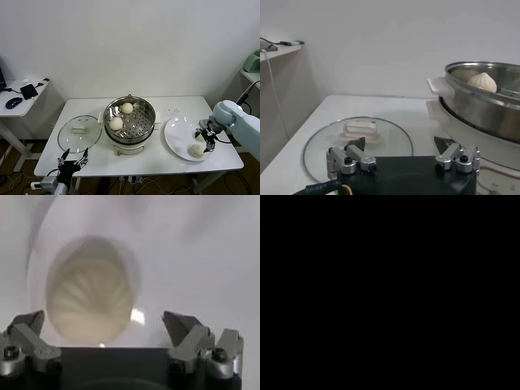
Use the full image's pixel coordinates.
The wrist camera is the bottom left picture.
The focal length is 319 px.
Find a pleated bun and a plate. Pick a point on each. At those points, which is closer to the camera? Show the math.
Pleated bun: pixel (90, 298), depth ≈ 27.4 cm
Plate: pixel (230, 229), depth ≈ 30.8 cm
Compare the depths: 27.4 < 30.8
Closer to the camera: pleated bun
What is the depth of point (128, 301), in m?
0.284
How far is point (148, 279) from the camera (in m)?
0.309
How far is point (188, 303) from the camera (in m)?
0.312
